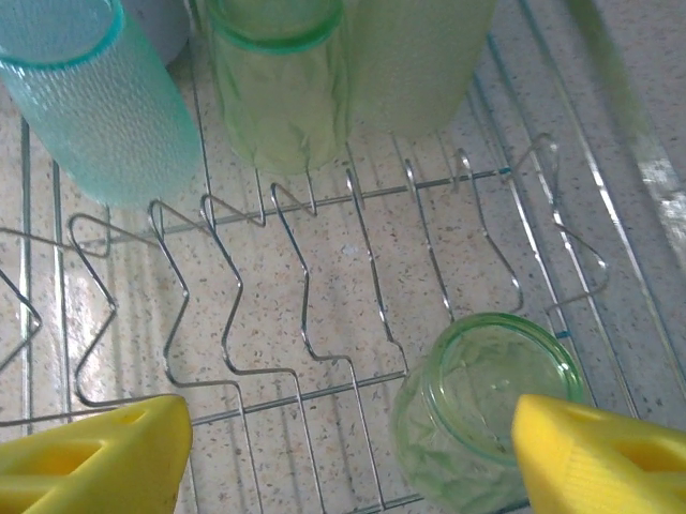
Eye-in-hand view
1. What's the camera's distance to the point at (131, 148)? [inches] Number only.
8
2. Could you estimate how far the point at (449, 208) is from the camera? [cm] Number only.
29
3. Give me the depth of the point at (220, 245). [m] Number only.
0.27
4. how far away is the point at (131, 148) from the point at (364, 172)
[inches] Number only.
6
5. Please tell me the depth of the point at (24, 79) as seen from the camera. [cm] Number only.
16
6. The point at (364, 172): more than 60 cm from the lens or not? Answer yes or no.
No
